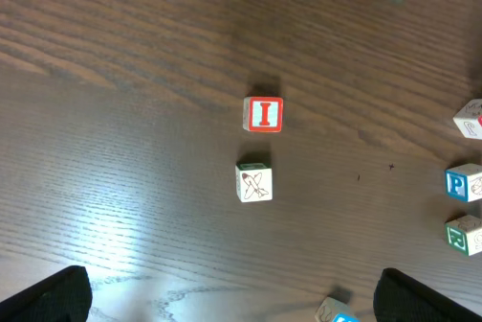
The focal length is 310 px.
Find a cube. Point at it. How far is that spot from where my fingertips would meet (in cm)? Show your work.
Where the fingertips would meet: at (226, 282), depth ≈ 9.5 cm
Cube: at (469, 230), depth ≈ 33.0 cm
Ahead = object depth - fingertip depth = 33.0 - 9.5 = 23.5 cm
Right of the fingertips ≈ 25.8 cm
Down from the fingertips ≈ 2.8 cm
Distance = sqrt(ahead^2 + right^2 + down^2) = sqrt(23.5^2 + 25.8^2 + 2.8^2) = 35.0 cm
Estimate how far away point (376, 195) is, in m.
0.34
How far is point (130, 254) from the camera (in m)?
0.32
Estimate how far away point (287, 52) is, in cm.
29.3
